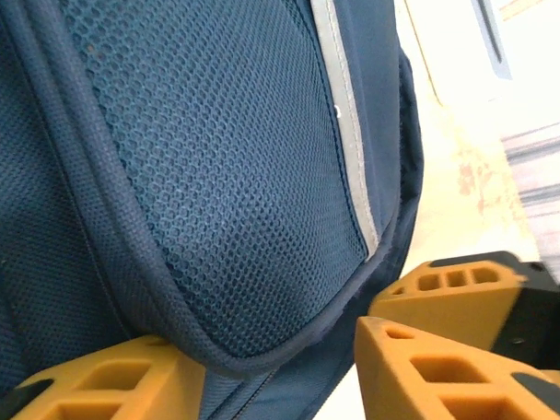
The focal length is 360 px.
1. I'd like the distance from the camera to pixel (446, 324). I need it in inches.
Around 6.7 inches
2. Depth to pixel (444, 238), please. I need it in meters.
Around 0.353 meters
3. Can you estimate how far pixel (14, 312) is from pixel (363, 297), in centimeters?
Around 15.8 centimeters
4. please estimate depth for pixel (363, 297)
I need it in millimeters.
Around 194 millimeters
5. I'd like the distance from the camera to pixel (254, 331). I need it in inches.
Around 3.3 inches
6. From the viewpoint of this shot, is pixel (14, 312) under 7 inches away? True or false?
True
